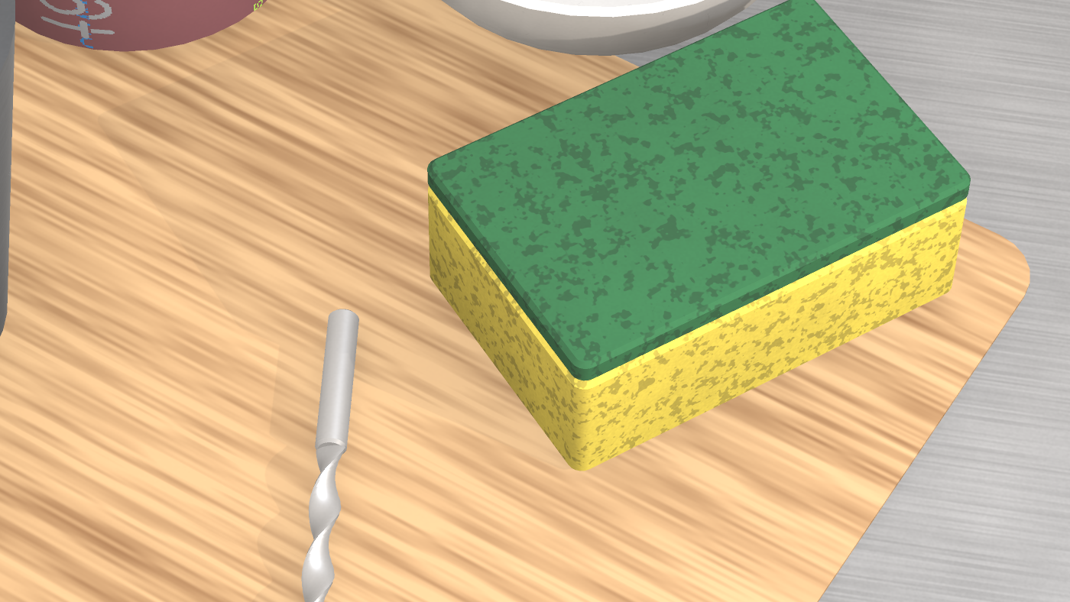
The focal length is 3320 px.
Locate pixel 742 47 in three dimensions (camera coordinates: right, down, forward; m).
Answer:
(0.045, -0.055, 0.726)

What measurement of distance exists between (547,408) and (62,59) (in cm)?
15.7

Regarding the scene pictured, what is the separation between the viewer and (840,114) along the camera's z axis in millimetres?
714

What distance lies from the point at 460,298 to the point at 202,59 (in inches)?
3.91

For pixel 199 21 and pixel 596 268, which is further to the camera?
pixel 199 21

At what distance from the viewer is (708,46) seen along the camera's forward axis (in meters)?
0.726

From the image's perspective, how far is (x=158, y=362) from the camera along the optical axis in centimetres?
72.0

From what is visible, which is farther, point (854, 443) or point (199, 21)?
point (199, 21)

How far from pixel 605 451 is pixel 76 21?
6.52 inches

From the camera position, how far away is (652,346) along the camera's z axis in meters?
0.680

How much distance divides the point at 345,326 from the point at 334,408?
22 mm

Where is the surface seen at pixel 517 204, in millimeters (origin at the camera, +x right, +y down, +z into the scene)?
(-4, -20, 698)

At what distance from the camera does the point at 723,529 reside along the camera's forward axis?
27.36 inches

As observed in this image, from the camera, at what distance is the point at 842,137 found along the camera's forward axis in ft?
2.330

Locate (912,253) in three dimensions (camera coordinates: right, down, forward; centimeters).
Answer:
(8.1, -1.0, 71.1)

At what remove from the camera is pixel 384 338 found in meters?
0.725

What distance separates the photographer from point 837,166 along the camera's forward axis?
70.5 centimetres

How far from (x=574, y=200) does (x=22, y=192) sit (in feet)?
0.439

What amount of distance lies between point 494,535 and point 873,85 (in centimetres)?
12.9

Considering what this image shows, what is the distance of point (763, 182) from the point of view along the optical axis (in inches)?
27.64
